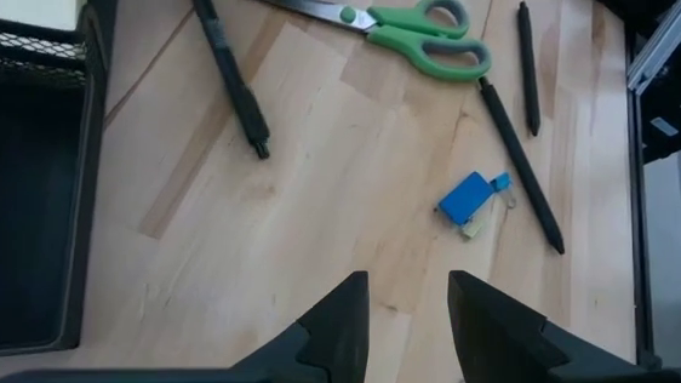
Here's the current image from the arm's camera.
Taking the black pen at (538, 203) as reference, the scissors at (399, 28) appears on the left side in the photo.
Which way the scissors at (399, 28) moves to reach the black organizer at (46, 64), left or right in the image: left.
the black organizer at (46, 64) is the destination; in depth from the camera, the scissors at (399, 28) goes closer
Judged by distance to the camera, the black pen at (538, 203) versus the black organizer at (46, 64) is farther.
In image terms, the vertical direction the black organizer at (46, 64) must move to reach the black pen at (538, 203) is down.
